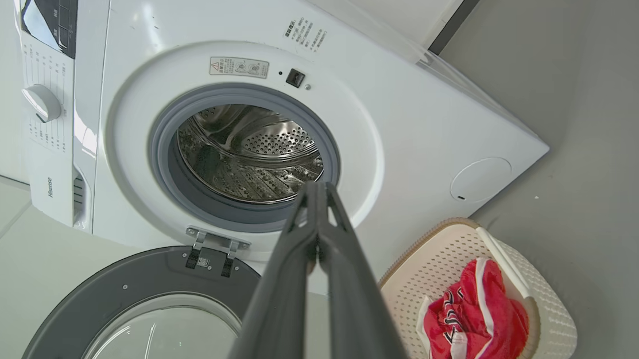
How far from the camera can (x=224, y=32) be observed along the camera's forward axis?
1.161ft

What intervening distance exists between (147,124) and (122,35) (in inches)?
5.56

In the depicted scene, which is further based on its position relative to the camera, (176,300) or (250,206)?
(250,206)

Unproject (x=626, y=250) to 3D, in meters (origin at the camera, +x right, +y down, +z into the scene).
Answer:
(0.438, 0.102, 0.395)

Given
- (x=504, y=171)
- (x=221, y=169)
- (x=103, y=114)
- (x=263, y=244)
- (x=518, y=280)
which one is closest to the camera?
(x=518, y=280)

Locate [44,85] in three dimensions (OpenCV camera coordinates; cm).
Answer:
(-41.1, -14.0, 39.7)

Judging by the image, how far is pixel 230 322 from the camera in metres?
0.564

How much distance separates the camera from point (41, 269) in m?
0.890

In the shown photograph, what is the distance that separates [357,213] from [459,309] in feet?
0.826

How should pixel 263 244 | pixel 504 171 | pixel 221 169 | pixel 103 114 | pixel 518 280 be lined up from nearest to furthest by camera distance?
1. pixel 518 280
2. pixel 103 114
3. pixel 504 171
4. pixel 263 244
5. pixel 221 169

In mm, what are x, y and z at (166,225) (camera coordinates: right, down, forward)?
(-334, 101, 608)

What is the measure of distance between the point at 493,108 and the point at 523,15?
17.39 inches

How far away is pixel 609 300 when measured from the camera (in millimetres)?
392

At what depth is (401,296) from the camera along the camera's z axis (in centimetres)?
61.7

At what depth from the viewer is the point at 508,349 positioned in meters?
0.415

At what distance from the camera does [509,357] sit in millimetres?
410

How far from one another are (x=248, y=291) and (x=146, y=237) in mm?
253

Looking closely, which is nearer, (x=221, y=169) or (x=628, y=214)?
(x=628, y=214)

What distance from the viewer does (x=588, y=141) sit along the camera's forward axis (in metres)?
0.483

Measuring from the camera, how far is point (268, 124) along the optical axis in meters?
0.869

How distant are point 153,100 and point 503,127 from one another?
0.561 m

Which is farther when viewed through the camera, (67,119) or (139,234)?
(139,234)

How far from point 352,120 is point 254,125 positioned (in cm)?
49.6
